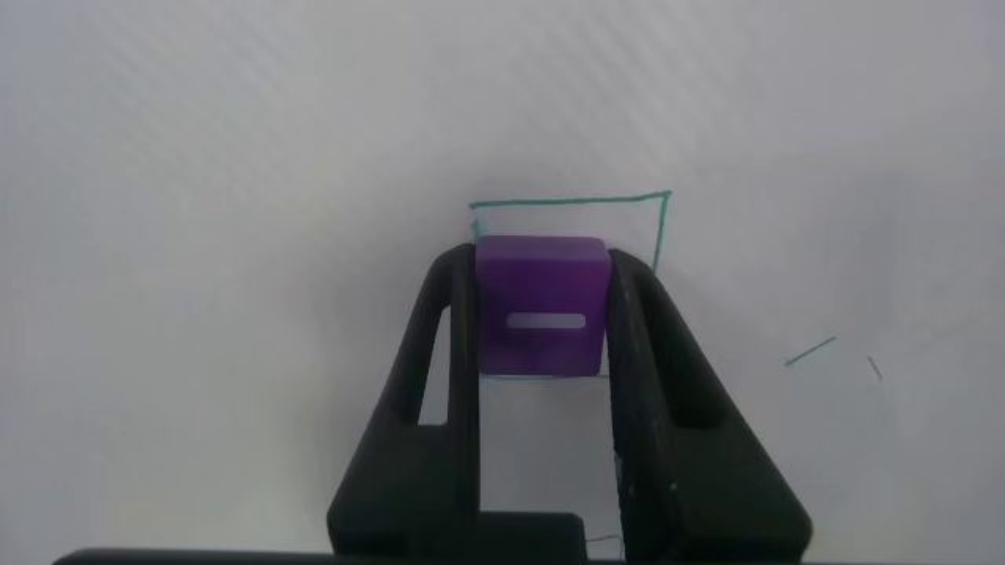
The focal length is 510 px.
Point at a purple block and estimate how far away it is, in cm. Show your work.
Pixel: (542, 275)
Opposite edges: (541, 373), (544, 237)
Apparent span = √((544 − 541)² + (373 − 237)²) = 136 px
Physical span ≈ 3.3 cm
Distance from the camera = focal length × physical span / apparent span = 510 × 3.3 / 136 = 12.4 cm
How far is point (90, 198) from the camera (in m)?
0.122
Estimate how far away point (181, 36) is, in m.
0.108
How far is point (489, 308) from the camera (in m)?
0.118
